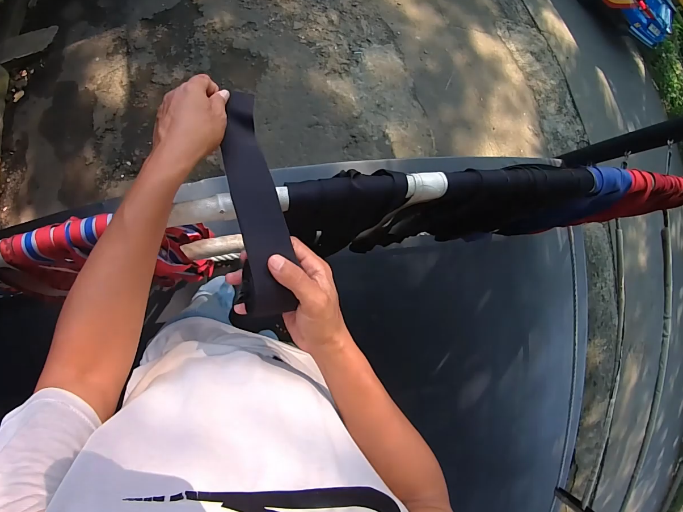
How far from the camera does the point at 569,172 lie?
0.487 metres

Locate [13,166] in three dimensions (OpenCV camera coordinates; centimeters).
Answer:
(-279.9, -86.6, 195.8)

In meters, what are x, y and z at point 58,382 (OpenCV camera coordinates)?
(-0.241, 0.110, 0.212)

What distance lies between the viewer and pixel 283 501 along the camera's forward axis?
0.188 meters

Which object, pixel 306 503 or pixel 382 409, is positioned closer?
pixel 306 503

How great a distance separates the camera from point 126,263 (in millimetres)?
261

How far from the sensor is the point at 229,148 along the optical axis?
361 mm

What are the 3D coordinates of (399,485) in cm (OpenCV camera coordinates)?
(7.7, 25.6, 33.1)

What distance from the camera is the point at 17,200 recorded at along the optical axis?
191.3cm

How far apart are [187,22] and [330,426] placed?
10.751 ft

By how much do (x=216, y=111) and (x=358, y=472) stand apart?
382mm

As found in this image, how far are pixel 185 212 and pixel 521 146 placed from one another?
11.875 ft

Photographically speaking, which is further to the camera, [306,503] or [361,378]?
[361,378]

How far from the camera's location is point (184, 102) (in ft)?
1.002

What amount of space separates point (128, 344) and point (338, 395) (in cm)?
22.9

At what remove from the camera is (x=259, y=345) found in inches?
19.00

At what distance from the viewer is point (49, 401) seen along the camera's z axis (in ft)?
0.587

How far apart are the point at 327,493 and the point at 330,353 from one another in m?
0.164

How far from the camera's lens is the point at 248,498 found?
0.177 metres

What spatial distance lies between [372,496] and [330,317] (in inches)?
6.89
